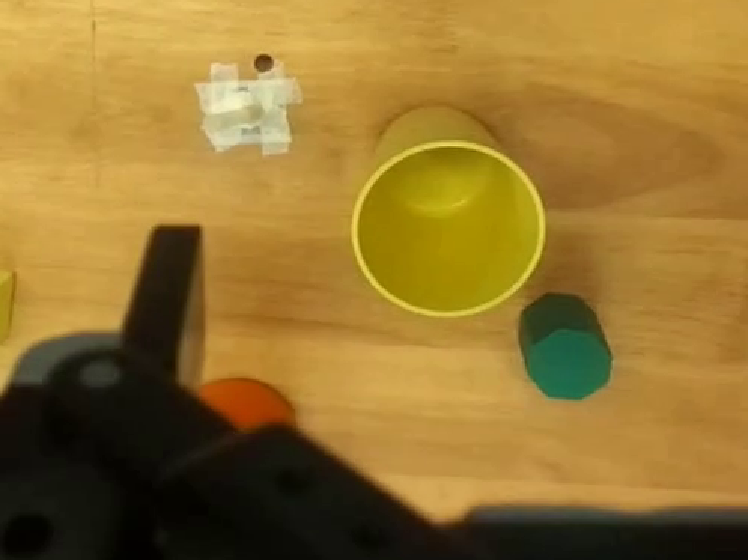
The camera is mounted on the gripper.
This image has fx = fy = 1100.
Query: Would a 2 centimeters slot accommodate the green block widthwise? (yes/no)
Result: no
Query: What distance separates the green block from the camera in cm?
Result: 51.1 centimeters
